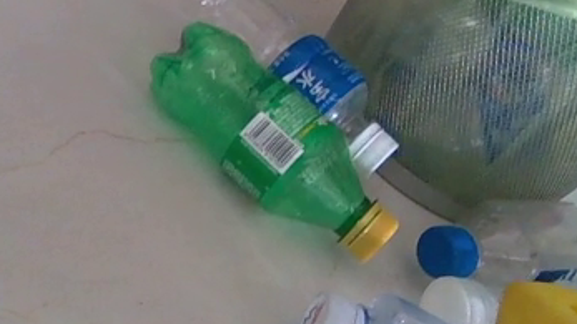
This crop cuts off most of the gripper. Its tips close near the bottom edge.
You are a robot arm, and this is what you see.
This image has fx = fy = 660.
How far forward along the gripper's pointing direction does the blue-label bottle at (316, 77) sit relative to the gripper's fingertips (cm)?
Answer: 28.5cm
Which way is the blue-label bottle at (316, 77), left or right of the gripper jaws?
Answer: right
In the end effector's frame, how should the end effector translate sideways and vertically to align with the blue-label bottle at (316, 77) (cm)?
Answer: 4.8cm right, 9.9cm down
